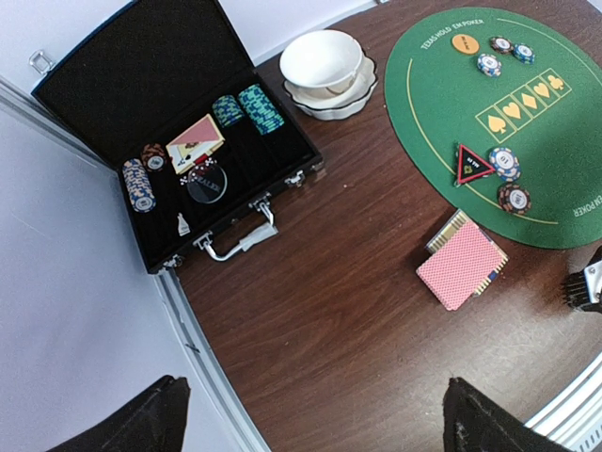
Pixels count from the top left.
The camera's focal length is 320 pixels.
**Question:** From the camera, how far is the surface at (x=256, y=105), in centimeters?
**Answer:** Looks like 44 cm.

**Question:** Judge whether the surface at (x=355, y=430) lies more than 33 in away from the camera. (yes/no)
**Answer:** No

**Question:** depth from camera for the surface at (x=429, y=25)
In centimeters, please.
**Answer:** It's 46 cm away.

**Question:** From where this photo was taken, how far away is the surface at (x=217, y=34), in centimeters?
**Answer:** Roughly 39 cm.

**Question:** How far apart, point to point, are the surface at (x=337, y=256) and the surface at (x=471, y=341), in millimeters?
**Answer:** Looks like 206 mm.

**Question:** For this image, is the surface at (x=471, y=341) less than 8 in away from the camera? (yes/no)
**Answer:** No

